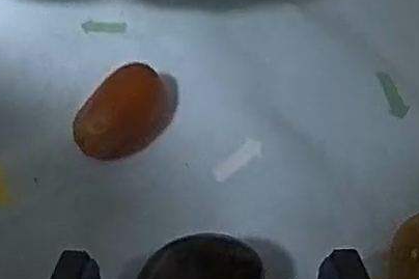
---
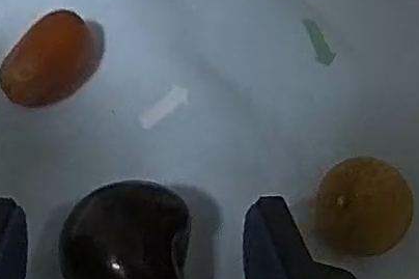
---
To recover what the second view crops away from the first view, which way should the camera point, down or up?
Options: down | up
up

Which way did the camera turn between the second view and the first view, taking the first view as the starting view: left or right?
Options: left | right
right

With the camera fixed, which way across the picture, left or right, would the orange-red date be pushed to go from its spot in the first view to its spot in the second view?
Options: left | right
left

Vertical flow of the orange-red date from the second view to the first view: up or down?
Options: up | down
down

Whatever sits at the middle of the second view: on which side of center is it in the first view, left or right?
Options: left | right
right

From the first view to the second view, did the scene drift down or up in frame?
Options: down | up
up

